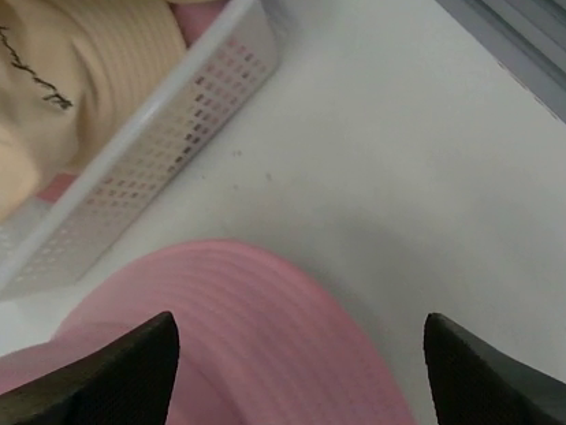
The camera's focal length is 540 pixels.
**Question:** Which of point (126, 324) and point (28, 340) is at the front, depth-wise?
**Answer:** point (126, 324)

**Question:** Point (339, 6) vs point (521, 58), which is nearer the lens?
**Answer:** point (521, 58)

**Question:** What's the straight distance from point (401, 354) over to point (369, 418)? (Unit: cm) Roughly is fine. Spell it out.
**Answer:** fourteen centimetres

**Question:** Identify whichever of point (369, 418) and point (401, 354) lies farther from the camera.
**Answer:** point (401, 354)

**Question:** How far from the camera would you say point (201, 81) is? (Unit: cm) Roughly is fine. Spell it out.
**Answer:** thirty-six centimetres

